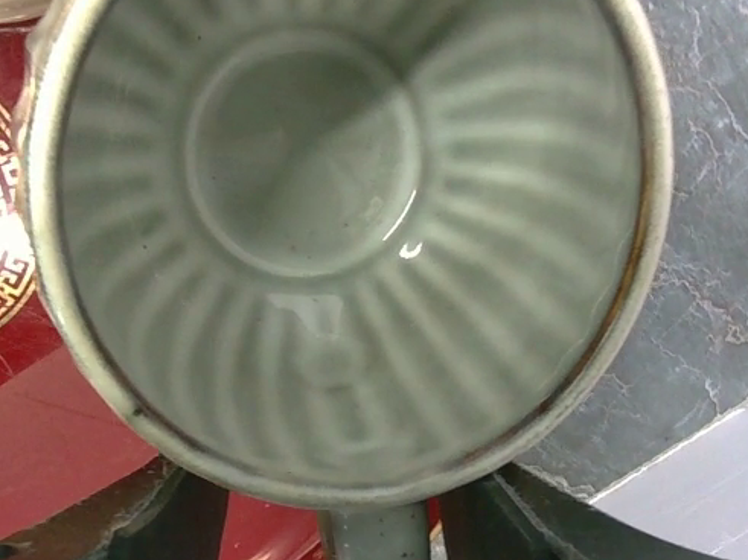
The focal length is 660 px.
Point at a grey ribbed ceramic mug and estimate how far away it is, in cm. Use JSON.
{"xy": [348, 169], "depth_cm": 11.4}
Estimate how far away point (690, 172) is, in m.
0.179
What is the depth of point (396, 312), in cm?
11.0
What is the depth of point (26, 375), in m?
0.162
